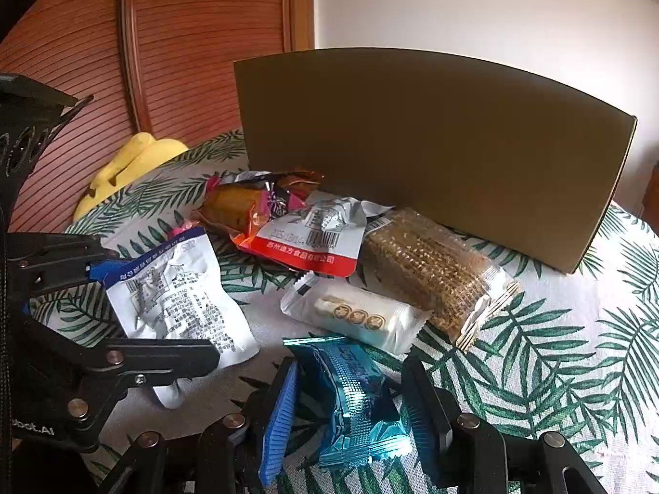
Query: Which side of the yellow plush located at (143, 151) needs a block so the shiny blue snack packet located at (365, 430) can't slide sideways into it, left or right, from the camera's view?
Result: right
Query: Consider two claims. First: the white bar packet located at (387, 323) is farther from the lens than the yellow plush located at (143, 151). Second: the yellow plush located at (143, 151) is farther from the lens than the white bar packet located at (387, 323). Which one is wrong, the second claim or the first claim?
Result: the first claim
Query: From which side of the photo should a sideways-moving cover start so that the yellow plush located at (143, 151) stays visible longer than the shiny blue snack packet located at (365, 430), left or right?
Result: right
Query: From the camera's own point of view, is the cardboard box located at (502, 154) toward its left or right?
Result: right
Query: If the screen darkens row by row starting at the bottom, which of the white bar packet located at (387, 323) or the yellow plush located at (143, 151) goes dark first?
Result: the white bar packet
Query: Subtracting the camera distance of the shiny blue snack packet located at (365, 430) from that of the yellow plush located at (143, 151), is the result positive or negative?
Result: positive
